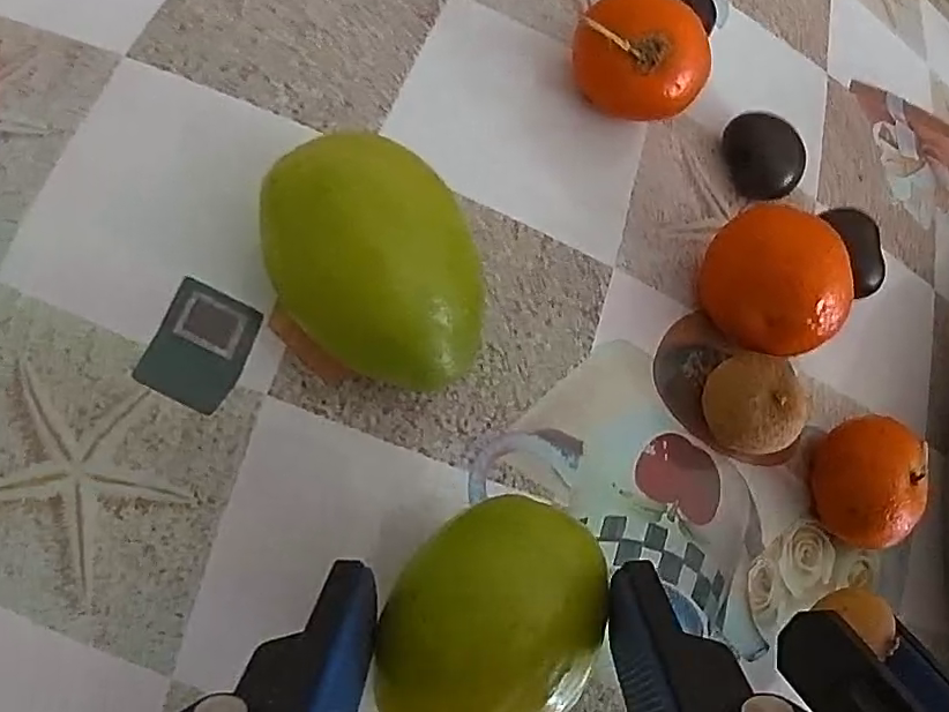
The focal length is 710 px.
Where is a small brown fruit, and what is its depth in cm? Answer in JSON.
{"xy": [756, 404], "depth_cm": 16.1}
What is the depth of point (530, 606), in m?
0.111
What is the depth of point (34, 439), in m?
0.124
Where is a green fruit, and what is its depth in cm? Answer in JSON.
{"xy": [493, 623], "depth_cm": 10.9}
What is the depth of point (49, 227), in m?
0.130
